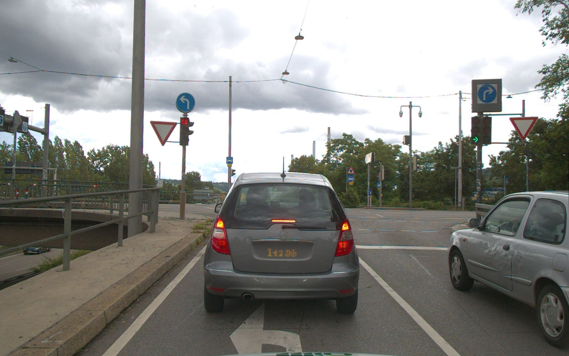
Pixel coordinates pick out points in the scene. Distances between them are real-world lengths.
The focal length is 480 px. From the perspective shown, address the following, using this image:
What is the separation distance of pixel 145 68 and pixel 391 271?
7.54 meters

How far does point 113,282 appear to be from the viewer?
19.6 ft

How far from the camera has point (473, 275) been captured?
6.48 metres

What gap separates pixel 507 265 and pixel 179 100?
1184 cm

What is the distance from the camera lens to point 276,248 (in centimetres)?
503

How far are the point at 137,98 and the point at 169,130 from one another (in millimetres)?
3573

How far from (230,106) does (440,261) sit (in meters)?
39.1

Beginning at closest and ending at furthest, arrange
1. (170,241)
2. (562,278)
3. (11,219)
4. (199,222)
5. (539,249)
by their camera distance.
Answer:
(562,278)
(539,249)
(170,241)
(199,222)
(11,219)

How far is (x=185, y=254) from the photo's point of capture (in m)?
8.95

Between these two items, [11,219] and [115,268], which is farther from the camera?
[11,219]

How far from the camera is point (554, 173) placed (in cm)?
1661

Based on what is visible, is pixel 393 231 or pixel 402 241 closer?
pixel 402 241

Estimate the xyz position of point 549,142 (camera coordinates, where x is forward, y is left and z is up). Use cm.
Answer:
(1686, -918, 108)

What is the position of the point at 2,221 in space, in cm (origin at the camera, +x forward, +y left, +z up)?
(1759, 1053, -163)

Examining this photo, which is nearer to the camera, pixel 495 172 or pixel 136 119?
pixel 136 119

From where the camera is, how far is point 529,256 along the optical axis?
5.11m

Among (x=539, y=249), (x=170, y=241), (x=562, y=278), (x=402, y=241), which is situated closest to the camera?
(x=562, y=278)

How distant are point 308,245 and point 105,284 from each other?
2.65m

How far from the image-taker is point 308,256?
5.01 m

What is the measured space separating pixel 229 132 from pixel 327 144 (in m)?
32.8

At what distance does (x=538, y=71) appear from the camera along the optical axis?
1958 cm

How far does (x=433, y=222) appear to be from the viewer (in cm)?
1916

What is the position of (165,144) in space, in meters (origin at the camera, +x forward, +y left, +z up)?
(15.02, 3.87, 0.92)
